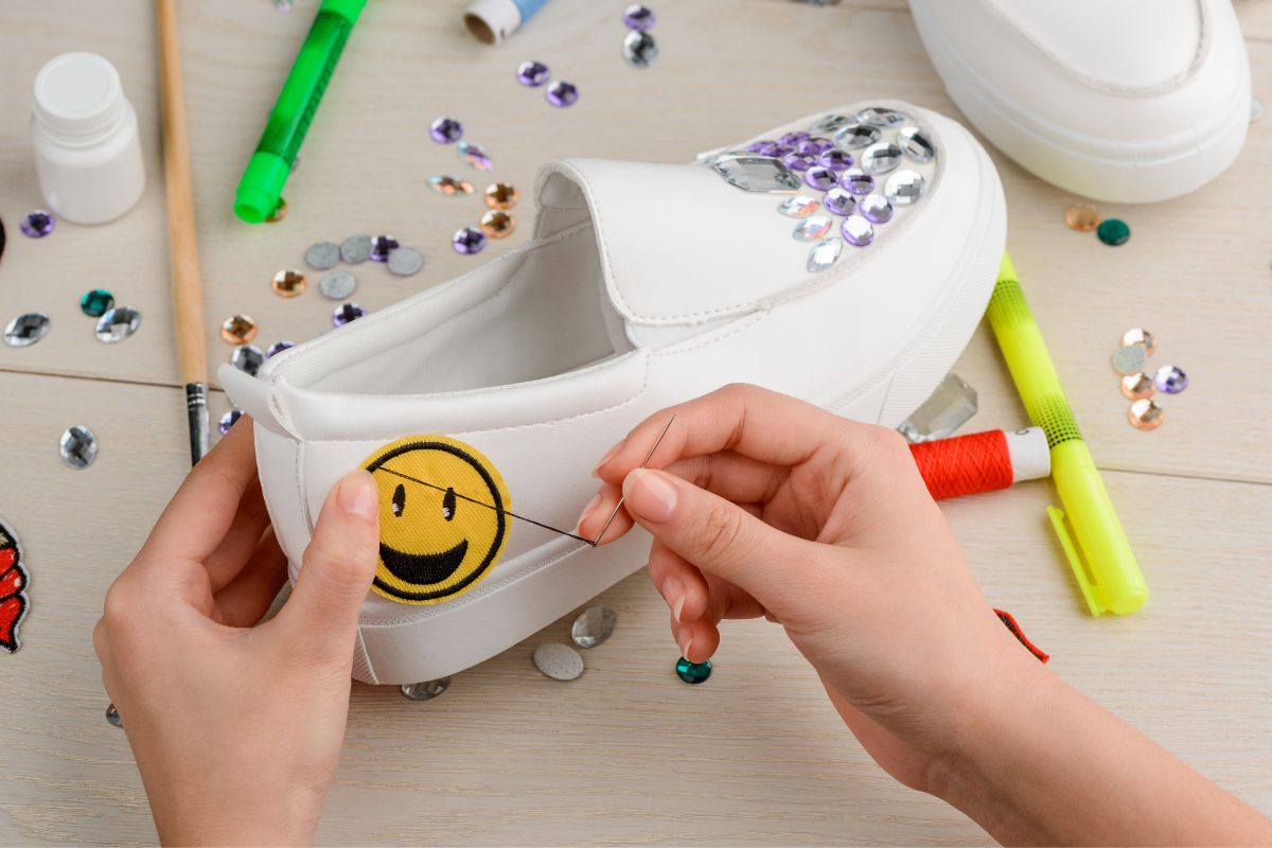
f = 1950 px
What depth does the camera see the white slip-on sneaker located at column 621, row 356 at (mm)? Reply in plain English.
The photo places the white slip-on sneaker located at column 621, row 356 at a depth of 569 mm.
Please tell me the depth of the yellow highlighter marker located at column 1067, row 460 as seen from the camera. Measure in mm. Reply in plain English.
The estimated depth of the yellow highlighter marker located at column 1067, row 460 from the camera is 630 mm.
What's the depth of the surface at column 1029, row 243 in this frame (mm)? Reply in plain English.
From the viewpoint of this photo, the surface at column 1029, row 243 is 688 mm away.
What is the distance between the camera and the white glue bottle located at column 85, row 140 (mm)? Reply in plain English.
The photo places the white glue bottle located at column 85, row 140 at a depth of 647 mm.
How far is the white plastic lid located at column 77, row 96 from where the picture was taken (mm)? Reply in plain English.
The z-distance from the camera to the white plastic lid located at column 77, row 96 is 634 mm.
Tell me the distance from the viewpoint to the rhinestone cluster on shoe located at column 838, row 177. Measure in mm. Reply in plain English.
The photo places the rhinestone cluster on shoe located at column 838, row 177 at a depth of 617 mm.
Based on this photo, what's the distance between the white glue bottle located at column 85, row 140 and the white plastic lid located at column 77, row 96 (mm)? Reply in plain English.
A straight line from the white glue bottle located at column 85, row 140 to the white plastic lid located at column 77, row 96 would be 18 mm long.
